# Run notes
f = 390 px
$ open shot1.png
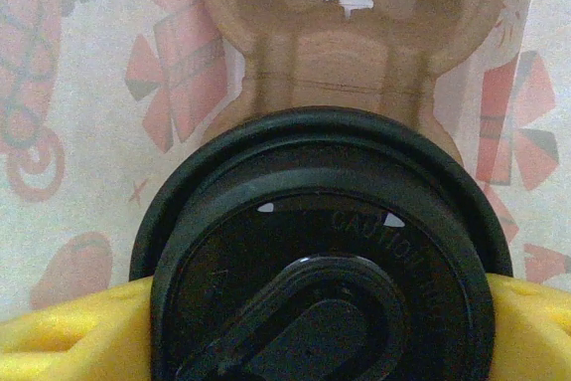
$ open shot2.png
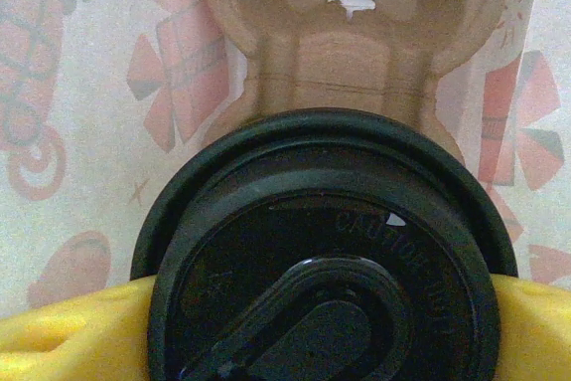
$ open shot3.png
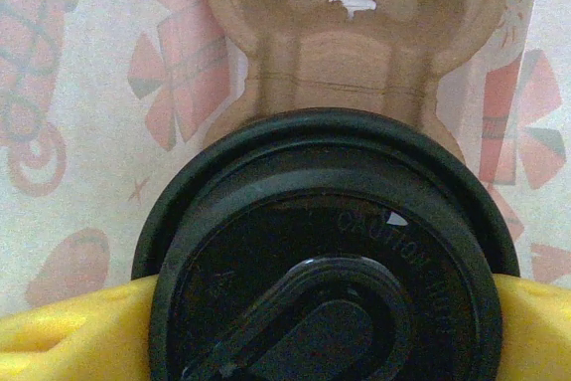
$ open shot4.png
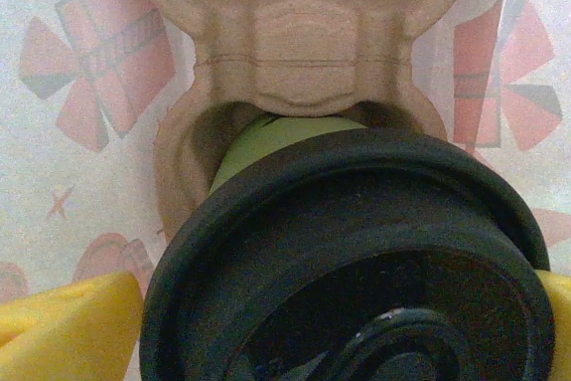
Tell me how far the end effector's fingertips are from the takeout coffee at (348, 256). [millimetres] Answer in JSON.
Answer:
{"value_mm": 33}
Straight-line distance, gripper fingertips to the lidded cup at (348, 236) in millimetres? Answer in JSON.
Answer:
{"value_mm": 34}
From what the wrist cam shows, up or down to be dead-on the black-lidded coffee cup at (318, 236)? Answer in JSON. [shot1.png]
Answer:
{"value": "up"}
